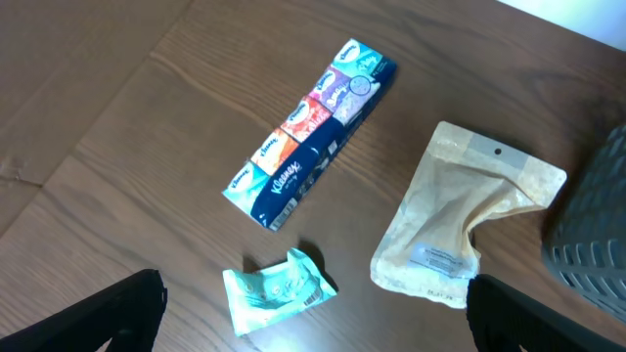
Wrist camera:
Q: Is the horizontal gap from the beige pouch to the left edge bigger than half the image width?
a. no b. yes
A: b
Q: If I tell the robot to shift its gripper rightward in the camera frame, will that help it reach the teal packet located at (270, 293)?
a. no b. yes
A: a
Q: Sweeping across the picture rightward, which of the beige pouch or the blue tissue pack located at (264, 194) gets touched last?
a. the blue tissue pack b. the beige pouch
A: b
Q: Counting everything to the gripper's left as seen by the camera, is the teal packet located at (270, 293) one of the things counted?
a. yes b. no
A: a
